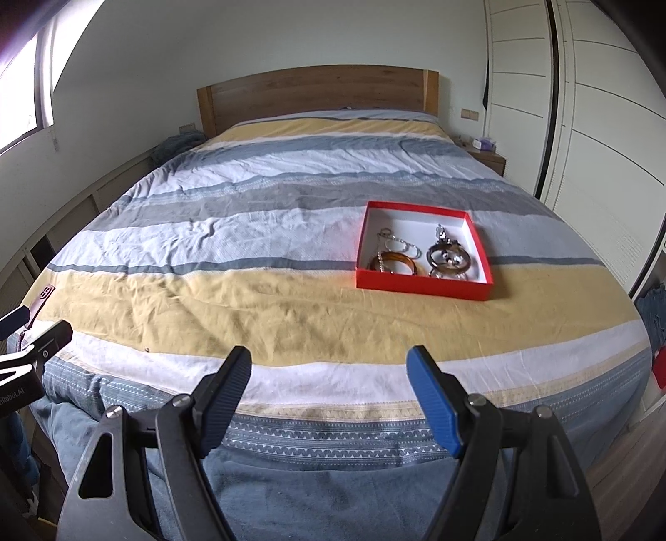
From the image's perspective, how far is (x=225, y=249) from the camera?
1.482ft

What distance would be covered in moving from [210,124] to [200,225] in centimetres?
168.0

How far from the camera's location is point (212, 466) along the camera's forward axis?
17.7cm

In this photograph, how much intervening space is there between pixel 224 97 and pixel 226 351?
2.031m

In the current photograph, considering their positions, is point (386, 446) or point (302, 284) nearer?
point (386, 446)

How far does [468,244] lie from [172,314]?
51.7 cm

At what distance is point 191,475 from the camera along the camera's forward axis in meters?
0.041

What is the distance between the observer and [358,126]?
4.319 feet

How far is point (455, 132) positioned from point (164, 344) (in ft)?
7.514

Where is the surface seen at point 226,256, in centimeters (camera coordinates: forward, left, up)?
(43.5, 18.7, 4.3)

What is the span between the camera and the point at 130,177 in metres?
1.355

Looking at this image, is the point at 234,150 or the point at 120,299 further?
the point at 234,150

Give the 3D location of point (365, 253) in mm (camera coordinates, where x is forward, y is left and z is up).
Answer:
(419, -59, 44)

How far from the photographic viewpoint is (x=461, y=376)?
241 millimetres

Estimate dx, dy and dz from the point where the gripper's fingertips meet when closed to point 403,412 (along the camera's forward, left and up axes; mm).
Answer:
(91, -72, -93)

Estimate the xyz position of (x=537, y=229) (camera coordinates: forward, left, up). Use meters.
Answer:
(0.462, -0.504, 0.123)

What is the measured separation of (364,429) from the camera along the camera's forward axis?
0.217 meters

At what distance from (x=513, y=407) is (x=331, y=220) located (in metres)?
0.447

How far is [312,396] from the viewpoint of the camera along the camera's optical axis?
0.793 ft

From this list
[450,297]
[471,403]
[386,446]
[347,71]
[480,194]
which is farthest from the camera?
[347,71]

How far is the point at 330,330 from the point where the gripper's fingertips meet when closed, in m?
0.181

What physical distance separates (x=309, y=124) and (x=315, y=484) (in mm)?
1607

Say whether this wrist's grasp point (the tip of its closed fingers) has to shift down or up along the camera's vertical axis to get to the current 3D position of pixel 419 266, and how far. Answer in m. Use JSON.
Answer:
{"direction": "up", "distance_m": 0.060}

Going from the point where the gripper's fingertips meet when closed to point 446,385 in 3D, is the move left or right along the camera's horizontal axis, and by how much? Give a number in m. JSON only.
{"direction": "right", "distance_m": 0.041}

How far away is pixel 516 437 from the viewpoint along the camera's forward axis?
0.053 m

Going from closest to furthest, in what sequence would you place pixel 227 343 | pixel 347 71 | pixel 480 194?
pixel 227 343
pixel 480 194
pixel 347 71

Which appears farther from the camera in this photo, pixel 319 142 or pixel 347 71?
pixel 347 71
